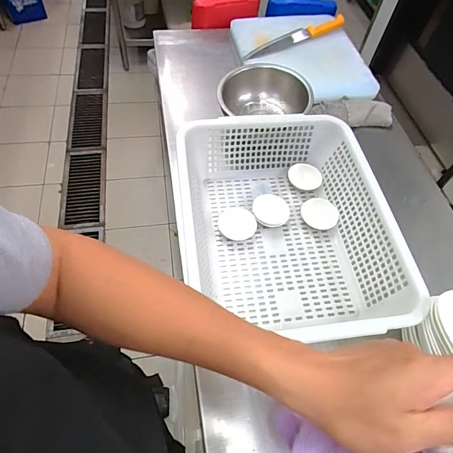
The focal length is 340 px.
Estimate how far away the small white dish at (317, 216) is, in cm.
68.1
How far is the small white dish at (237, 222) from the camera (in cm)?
67.2
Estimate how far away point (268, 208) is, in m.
0.68
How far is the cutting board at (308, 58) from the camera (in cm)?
97.5
